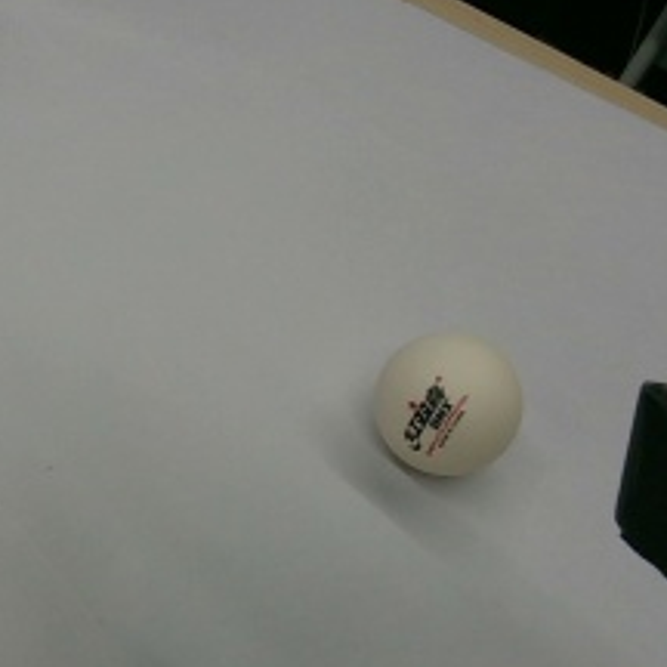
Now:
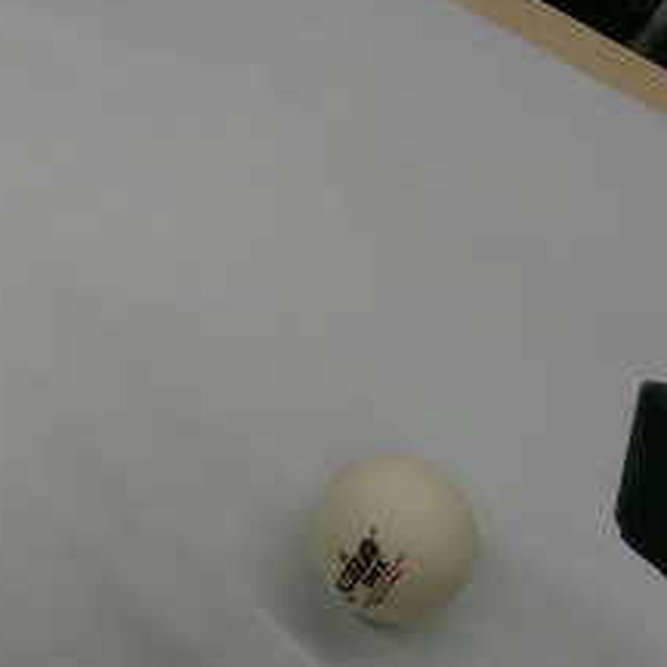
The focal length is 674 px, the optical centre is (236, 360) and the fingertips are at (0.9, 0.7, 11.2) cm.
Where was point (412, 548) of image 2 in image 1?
[472, 393]
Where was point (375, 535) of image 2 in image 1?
[440, 383]
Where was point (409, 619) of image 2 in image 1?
[463, 469]
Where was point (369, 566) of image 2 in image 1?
[435, 409]
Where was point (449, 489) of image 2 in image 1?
[502, 361]
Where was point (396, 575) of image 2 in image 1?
[460, 415]
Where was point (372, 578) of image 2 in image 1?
[438, 420]
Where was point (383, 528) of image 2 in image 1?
[446, 377]
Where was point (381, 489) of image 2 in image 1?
[443, 349]
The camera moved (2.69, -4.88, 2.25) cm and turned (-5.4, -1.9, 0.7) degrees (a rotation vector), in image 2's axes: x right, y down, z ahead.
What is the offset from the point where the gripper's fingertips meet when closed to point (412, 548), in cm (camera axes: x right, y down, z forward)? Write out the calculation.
Same point in image 1: (472, 393)
Lens distortion: small
Without the rotation = (472, 393) rotated by (5.4, 1.9, -0.7) degrees = (497, 326)
Parallax in y = 326 - 548 = -222 px
Pixels from centre = 326 - 360 = -34 px
Depth = (focal length · move down - pixels from centre · move ahead) / parallax = (674 · (-4.88) - (-34) · 2.25) / (-222) = (-3289.12 - (-76.5)) / (-222) = -3212.62 / (-222) = 14.5 cm
Right of the camera = (x - centre x) · depth / focal length = (412 - 236) · 14.5 / 674 = 3.8 cm
Down from the camera = (y - centre y) · depth / focal length = (548 - 360) · 14.5 / 674 = 4.0 cm
From the fingertips = (right, down, depth) - fingertips = (3.8, 4.0, 14.5) - (0.9, 0.7, 11.2) = (2.9, 3.3, 3.3) cm
Is that point where the fingertips would close? no
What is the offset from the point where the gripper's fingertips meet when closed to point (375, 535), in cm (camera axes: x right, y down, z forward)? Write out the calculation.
Same point in image 1: (440, 383)
Lens distortion: small
Without the rotation = (440, 383) rotated by (5.4, 1.9, -0.7) degrees = (465, 317)
Parallax in y = 317 - 535 = -218 px
Pixels from centre = 317 - 360 = -43 px
Depth = (focal length · move down - pixels from centre · move ahead) / parallax = (674 · (-4.88) - (-43) · 2.25) / (-218) = (-3289.12 - (-96.75)) / (-218) = -3192.37 / (-218) = 14.6 cm
Right of the camera = (x - centre x) · depth / focal length = (375 - 236) · 14.6 / 674 = 3.0 cm
Down from the camera = (y - centre y) · depth / focal length = (535 - 360) · 14.6 / 674 = 3.8 cm
From the fingertips = (right, down, depth) - fingertips = (3.0, 3.8, 14.6) - (0.9, 0.7, 11.2) = (2.1, 3.1, 3.4) cm
Is that point where the fingertips would close? no
